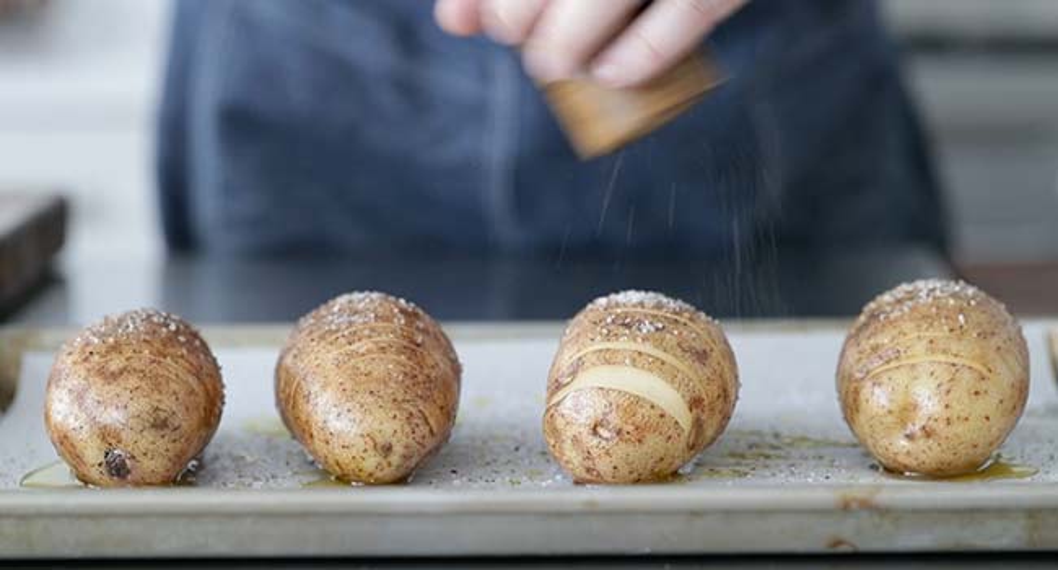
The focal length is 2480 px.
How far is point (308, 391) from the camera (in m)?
0.929
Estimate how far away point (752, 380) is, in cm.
110.1
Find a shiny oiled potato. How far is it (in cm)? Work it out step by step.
Position in the image: (637, 390)
Endpoints: (562, 466), (708, 318)
Size in the image = sqrt((708 - 562)**2 + (466 - 318)**2) = 208 px
Physical size ~ 7.6 cm
Distance = focal length * physical size / size in the image = 2480 * 7.6 / 208 = 90.6 cm
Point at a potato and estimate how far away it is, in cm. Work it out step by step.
Position in the image: (933, 378)
Endpoints: (900, 471), (966, 284)
Size in the image = sqrt((966 - 900)**2 + (471 - 284)**2) = 198 px
Physical size ~ 7.4 cm
Distance = focal length * physical size / size in the image = 2480 * 7.4 / 198 = 92.7 cm
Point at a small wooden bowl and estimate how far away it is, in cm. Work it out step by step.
Position in the image: (627, 106)
Endpoints: (560, 124), (721, 78)
Size in the image = sqrt((721 - 560)**2 + (124 - 78)**2) = 167 px
Physical size ~ 6.5 cm
Distance = focal length * physical size / size in the image = 2480 * 6.5 / 167 = 96.5 cm
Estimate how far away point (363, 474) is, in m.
0.916
